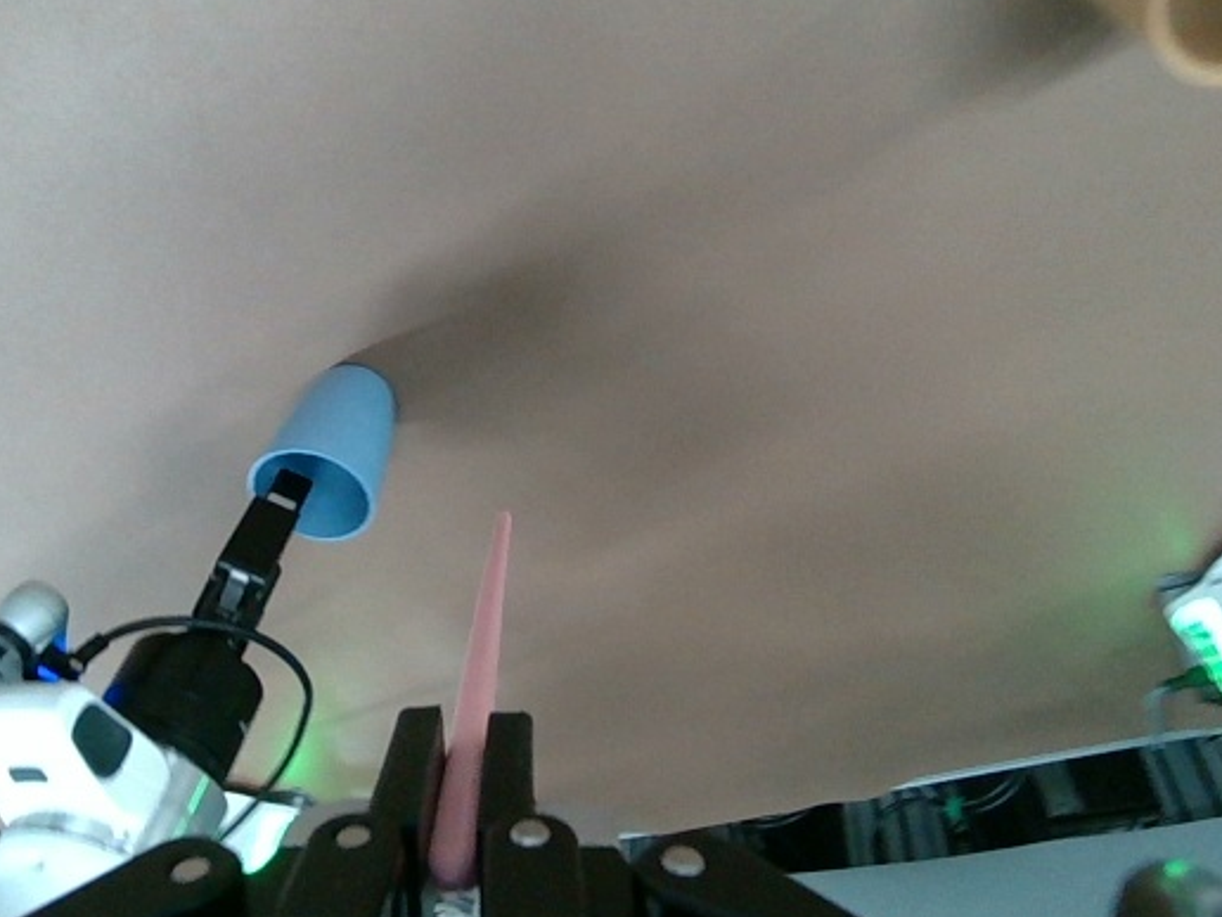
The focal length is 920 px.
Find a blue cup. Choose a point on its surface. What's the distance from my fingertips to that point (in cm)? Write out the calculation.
Where the fingertips would meet: pixel (466, 754), depth ≈ 16.4 cm
Blue cup: pixel (335, 439), depth ≈ 54.5 cm
Forward = object depth - fingertip depth = 54.5 - 16.4 = 38.1 cm
Right of the fingertips ≈ -10.3 cm
Down from the fingertips ≈ -4.9 cm
Straight-line distance = √(forward² + right² + down²) = √(38.1² + (-10.3)² + (-4.9)²) = 39.8 cm
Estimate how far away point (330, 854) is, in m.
0.11
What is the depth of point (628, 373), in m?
0.59
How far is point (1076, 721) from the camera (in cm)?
76.4
